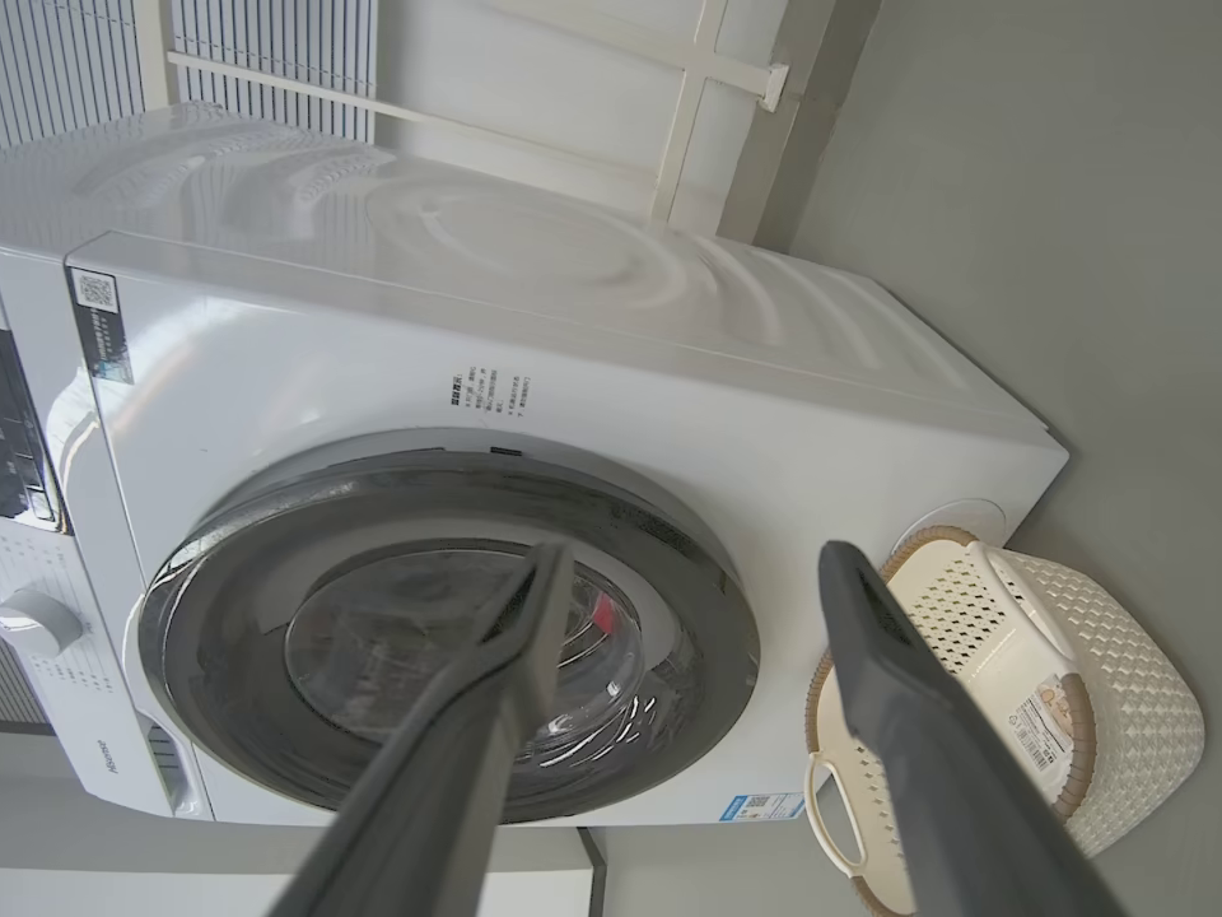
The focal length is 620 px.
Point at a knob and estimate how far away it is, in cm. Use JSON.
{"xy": [33, 625], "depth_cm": 46.9}
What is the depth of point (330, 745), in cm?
59.7
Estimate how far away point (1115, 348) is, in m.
0.530
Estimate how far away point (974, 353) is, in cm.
69.4
